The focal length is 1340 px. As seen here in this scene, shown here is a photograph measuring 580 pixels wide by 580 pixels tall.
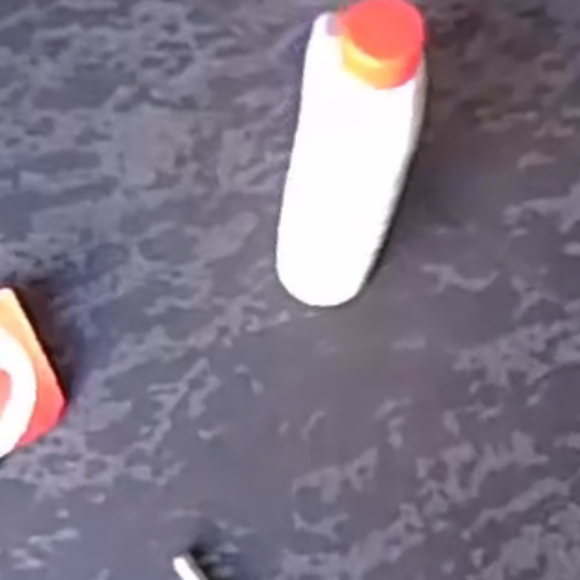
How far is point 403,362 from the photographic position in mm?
651

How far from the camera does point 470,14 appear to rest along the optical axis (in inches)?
28.62

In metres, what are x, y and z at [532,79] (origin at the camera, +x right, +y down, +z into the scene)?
(0.125, -0.108, 0.714)

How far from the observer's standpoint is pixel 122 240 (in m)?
0.664

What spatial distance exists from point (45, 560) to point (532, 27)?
0.375 metres

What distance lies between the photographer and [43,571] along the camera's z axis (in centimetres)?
60.0

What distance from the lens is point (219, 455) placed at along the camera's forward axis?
2.056 ft

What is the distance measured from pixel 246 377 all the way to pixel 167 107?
152 mm

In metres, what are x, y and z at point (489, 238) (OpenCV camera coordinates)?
(0.098, -0.025, 0.679)

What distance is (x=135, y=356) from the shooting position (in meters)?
0.642

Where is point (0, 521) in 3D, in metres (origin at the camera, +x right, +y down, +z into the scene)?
(-0.133, 0.107, 0.606)

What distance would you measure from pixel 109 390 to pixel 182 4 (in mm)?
218

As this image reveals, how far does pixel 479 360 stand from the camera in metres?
0.653

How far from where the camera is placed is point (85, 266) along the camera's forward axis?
0.658 meters

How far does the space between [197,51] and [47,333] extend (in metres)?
0.177

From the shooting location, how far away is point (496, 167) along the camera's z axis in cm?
69.4
